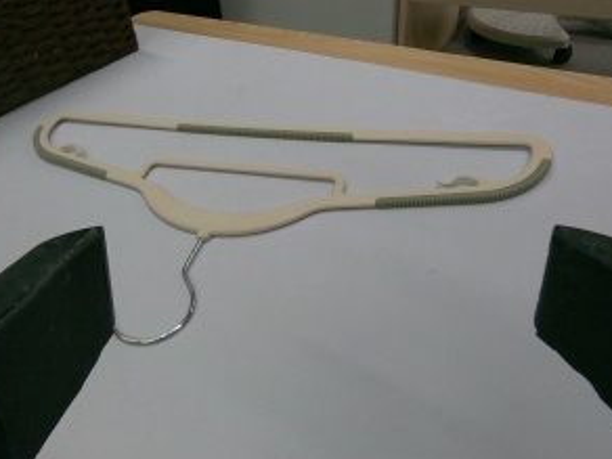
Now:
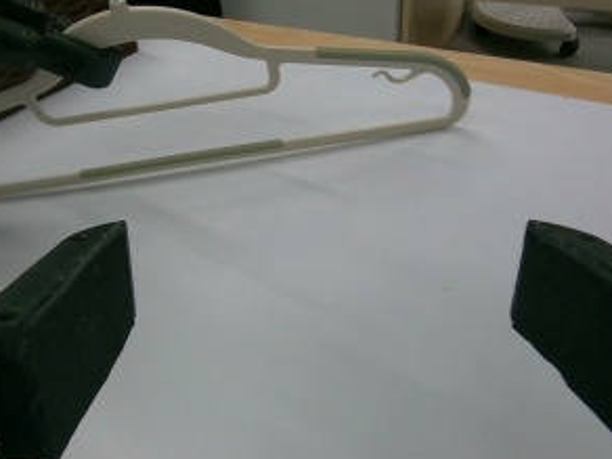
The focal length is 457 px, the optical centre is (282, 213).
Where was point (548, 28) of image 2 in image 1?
[541, 35]
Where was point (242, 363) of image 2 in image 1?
[237, 341]
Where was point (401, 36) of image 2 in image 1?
[397, 39]
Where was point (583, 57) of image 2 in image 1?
[577, 64]
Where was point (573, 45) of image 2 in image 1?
[566, 52]
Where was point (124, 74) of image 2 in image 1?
[125, 72]
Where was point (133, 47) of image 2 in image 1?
[133, 45]
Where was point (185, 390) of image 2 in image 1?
[183, 366]
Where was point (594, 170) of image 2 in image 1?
[575, 165]
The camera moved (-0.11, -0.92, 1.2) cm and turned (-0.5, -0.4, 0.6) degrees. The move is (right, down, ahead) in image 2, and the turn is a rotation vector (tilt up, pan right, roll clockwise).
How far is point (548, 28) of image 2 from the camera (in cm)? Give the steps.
Match in image 1: (541, 35)
Lens distortion: small
Corrected for the turn = (541, 35) rotated by (0.5, 0.4, -0.6) degrees = (544, 27)
Disparity in x = 544 − 548 = -4 px, too small to triangulate
Estimated depth ≈ 158.0 cm
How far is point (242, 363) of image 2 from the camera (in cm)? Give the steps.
Match in image 1: (237, 341)
Lens distortion: small
Corrected for the turn = (237, 341) rotated by (0.5, 0.4, -0.6) degrees = (242, 337)
Disparity in y = 337 − 363 = -26 px
Pixels from centre = 337 − 213 = 124 px
Depth = (focal length × move down − pixels from centre × move ahead) / disparity = (457 × (-0.92) − 124 × 1.2) / (-26) = (-420.44 − 148.8) / (-26) = -569.24 / (-26) = 21.9 cm
